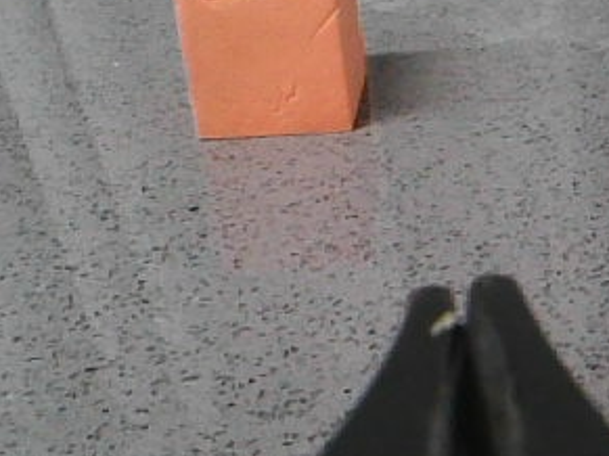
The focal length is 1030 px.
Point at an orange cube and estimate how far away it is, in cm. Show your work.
Position in the image: (264, 7)
Endpoints: (182, 44), (360, 30)
Apparent size = √((360 − 182)² + (44 − 30)²) = 179 px
Actual size ≈ 6.8 cm
Distance from the camera = focal length × actual size ÷ apparent size = 1030 × 6.8 ÷ 179 = 39.1 cm
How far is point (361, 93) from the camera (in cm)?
42.5
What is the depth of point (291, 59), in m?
0.385
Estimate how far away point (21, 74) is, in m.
0.474
